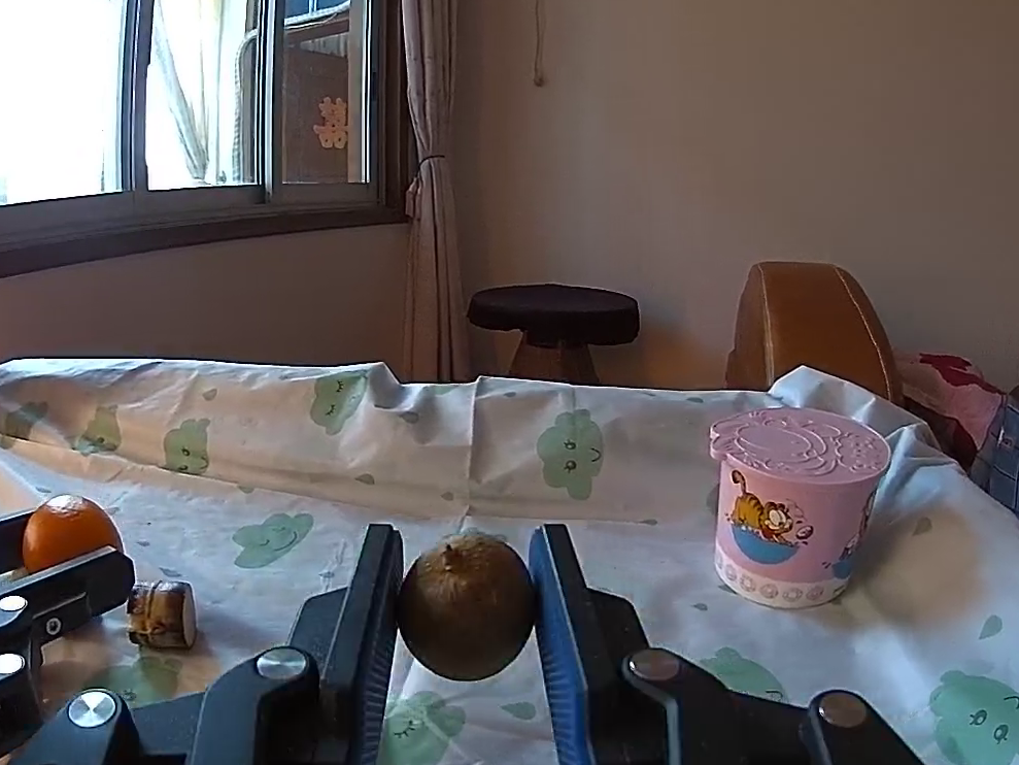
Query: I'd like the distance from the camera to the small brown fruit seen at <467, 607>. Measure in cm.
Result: 10.2 centimeters.
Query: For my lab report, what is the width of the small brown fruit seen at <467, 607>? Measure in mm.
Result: 26 millimeters.
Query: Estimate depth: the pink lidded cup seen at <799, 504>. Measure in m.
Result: 0.272 meters.
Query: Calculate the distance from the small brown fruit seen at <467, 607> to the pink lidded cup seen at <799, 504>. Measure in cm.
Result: 23.7 centimeters.
